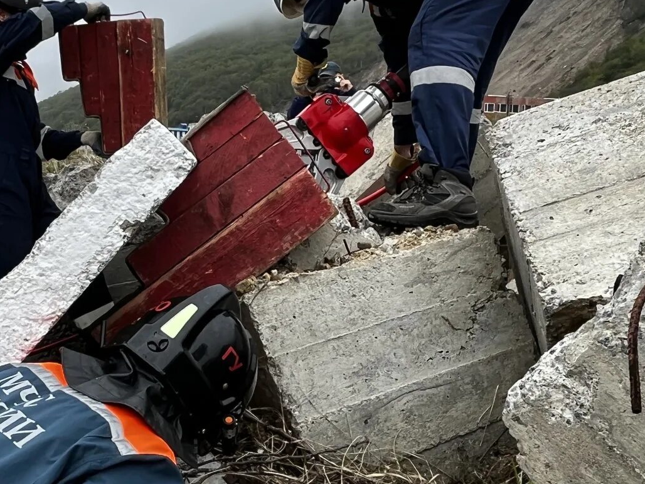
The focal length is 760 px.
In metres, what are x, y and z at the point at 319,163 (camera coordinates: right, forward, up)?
(-0.02, 3.08, 0.31)

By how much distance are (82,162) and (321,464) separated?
5.51 metres

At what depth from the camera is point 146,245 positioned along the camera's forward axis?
8.61 ft

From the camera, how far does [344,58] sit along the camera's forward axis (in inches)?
1689

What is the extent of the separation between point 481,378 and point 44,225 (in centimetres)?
247

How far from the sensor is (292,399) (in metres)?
2.45

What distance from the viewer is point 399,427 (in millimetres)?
2586

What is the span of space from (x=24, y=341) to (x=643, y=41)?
32819 millimetres

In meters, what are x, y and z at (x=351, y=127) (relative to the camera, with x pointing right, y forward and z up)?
(0.10, 3.06, 0.44)

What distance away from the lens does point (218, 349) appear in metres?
1.75

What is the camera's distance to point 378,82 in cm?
330

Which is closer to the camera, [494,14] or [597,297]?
[597,297]

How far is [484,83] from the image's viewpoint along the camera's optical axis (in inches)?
137

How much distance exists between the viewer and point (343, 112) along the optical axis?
10.0ft

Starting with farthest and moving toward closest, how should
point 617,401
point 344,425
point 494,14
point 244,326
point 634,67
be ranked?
1. point 634,67
2. point 494,14
3. point 344,425
4. point 244,326
5. point 617,401

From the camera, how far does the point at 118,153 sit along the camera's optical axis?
2.32 meters

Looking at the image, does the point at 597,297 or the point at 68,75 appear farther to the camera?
the point at 68,75

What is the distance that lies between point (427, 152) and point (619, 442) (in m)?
1.51

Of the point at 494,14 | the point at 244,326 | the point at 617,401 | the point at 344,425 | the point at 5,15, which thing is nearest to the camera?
the point at 617,401

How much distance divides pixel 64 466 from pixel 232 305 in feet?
2.02

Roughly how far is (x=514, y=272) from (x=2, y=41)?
2569 mm

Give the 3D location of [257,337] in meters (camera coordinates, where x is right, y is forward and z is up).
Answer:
(-0.21, 2.43, -0.31)

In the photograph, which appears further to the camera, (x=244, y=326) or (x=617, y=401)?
(x=244, y=326)
